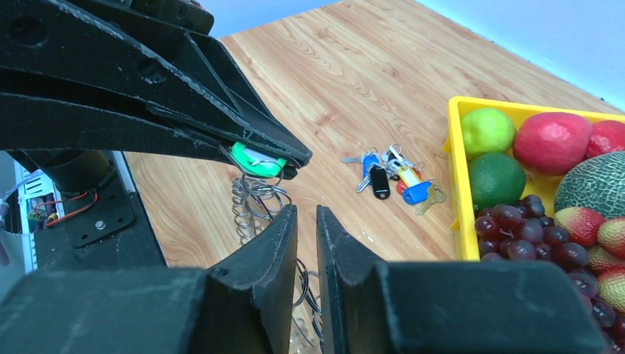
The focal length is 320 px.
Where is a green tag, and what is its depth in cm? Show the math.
Position in the image: (246, 156)
Edge pixels: (231, 153), (280, 171)
Apparent span = sqrt((280 - 231)^2 + (171 - 153)^2) = 52 px
Real span: about 2.2 cm
Distance = focal length * real span / apparent span = 320 * 2.2 / 52 = 13.5 cm
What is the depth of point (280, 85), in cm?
55.2
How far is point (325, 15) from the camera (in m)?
0.704
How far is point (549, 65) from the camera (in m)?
0.591
